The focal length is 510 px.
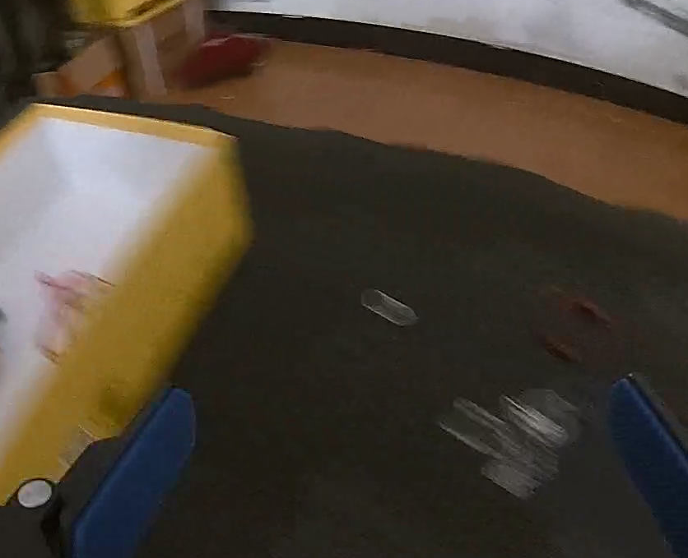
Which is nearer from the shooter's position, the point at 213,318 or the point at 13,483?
the point at 13,483

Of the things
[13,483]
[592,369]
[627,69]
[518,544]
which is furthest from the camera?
[627,69]

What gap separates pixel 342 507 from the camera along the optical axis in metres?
0.306

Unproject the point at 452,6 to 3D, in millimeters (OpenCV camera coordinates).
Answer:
(325, -857, 1396)

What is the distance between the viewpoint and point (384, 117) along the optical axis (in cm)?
136.0

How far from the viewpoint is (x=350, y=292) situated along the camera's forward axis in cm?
41.7

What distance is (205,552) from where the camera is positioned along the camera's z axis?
11.23 inches

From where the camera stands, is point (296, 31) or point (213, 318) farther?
point (296, 31)

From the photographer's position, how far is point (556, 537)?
281mm

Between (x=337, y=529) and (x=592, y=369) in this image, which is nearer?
(x=337, y=529)

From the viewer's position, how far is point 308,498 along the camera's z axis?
310mm

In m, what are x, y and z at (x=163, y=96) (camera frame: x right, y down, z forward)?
(-0.589, -0.566, 1.461)

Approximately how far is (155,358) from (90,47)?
3.831 ft

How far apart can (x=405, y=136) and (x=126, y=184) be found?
97.3 centimetres

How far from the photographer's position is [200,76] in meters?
1.480

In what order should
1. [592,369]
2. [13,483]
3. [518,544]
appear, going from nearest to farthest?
1. [13,483]
2. [518,544]
3. [592,369]

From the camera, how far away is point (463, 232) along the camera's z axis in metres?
0.454

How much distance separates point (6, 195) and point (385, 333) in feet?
1.302

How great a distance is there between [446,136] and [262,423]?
1.125 meters

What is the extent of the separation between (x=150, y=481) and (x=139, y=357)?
272 mm

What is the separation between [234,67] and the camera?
149.7 centimetres

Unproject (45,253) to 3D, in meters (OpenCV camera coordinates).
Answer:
(-0.303, -0.020, 0.445)

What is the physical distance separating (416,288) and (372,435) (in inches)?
5.33
